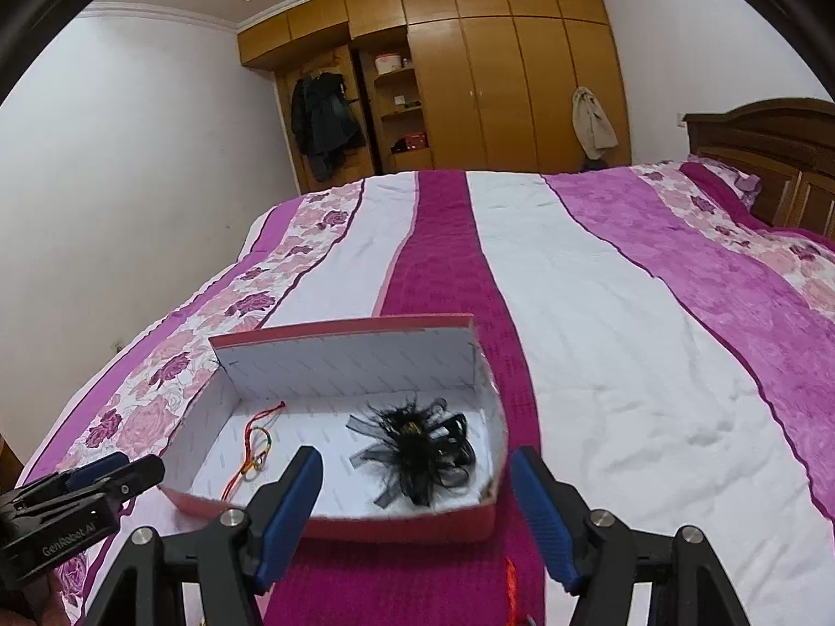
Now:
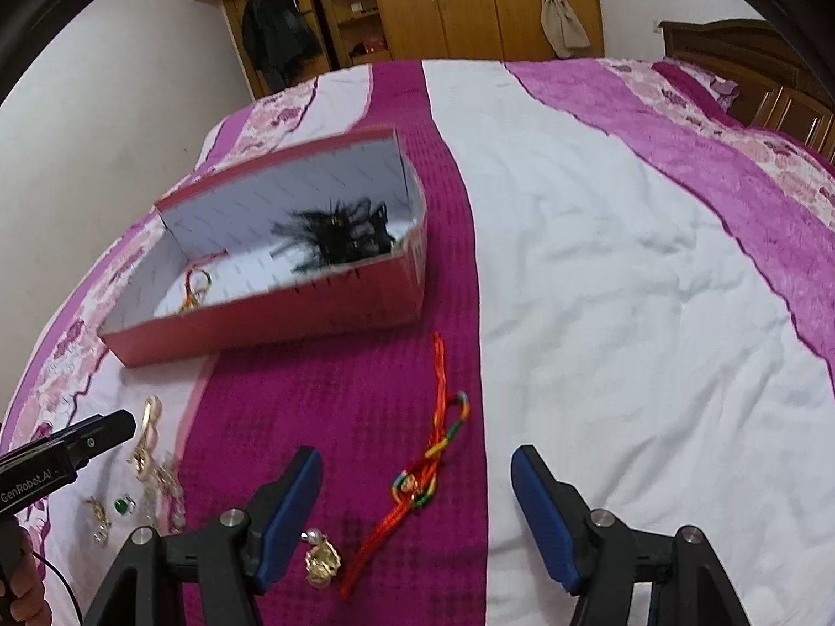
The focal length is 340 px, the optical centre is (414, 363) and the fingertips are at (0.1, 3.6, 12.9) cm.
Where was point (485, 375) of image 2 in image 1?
[549, 599]
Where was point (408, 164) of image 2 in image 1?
[480, 354]
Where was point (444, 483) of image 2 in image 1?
out of view
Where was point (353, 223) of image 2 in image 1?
[429, 428]
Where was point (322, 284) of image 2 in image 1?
[412, 520]
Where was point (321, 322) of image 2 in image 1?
[403, 539]
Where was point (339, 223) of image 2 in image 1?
[418, 431]
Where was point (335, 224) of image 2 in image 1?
[414, 433]
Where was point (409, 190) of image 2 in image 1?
[478, 378]
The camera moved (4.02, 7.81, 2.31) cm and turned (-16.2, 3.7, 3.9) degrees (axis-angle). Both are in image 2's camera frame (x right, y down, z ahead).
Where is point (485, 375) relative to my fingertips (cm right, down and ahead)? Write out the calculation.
In image 1: (549, 599)
Lens distortion: too large to triangulate
Depth ≈ 16.5 cm
Right of the camera = (x - centre x) · depth / focal length = (485 - 414) · 16.5 / 340 = 3.4 cm
Down from the camera = (y - centre y) · depth / focal length = (375 - 363) · 16.5 / 340 = 0.6 cm
Offset = (right, down, depth) - fingertips = (3.4, 0.6, 16.5) - (0.1, 3.6, 12.9) = (3.3, -3.0, 3.6) cm
Is that point where the fingertips would close? no
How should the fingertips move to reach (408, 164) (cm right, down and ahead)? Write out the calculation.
In image 1: (480, 354)
Lens distortion: too large to triangulate
Depth ≈ 24.1 cm
Right of the camera ≈ -0.5 cm
Down from the camera ≈ -16.1 cm
Offset = (right, down, depth) - fingertips = (-0.5, -16.1, 24.1) - (0.1, 3.6, 12.9) = (-0.6, -19.7, 11.2) cm
Is that point where the fingertips would close? no
